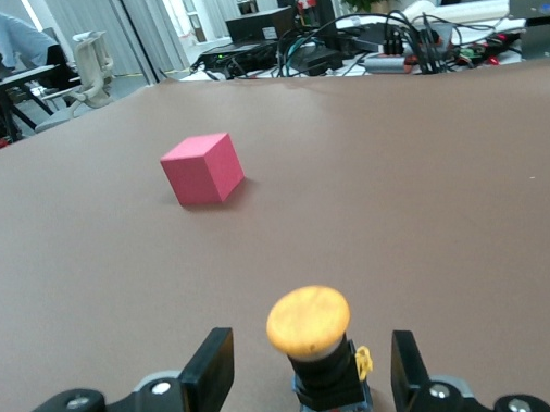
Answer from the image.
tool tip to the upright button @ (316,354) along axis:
0.3 inches
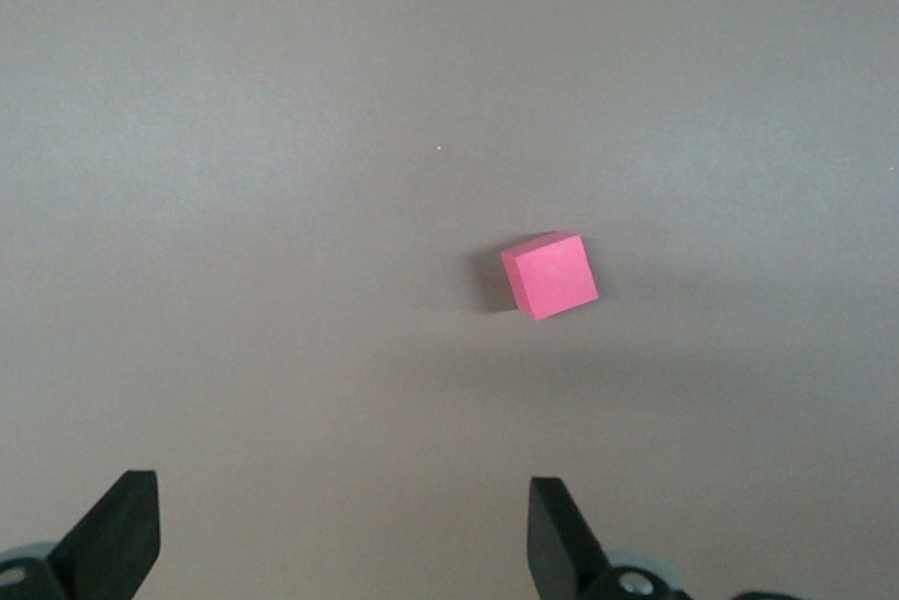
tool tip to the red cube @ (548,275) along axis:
15.0 inches
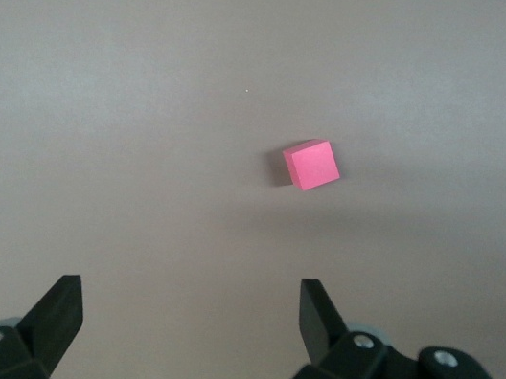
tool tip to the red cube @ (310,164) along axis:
15.3 inches
